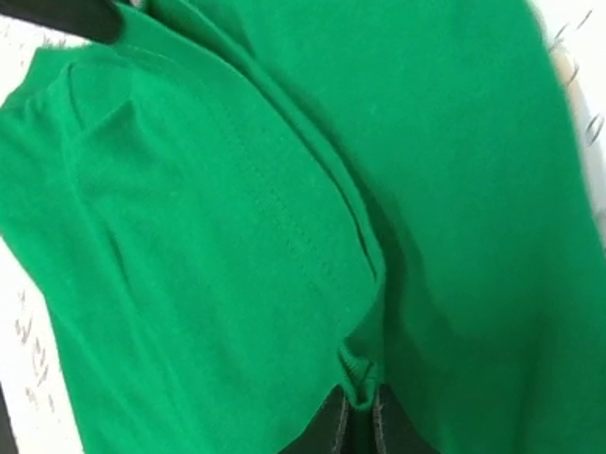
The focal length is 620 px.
**How far forward until the jaws are level with the green cloth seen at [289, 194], in centimetres?**
5.2

**side-to-side offset of the green cloth from fingertips
In centimetres, please. Count right as positive.**
-2.0

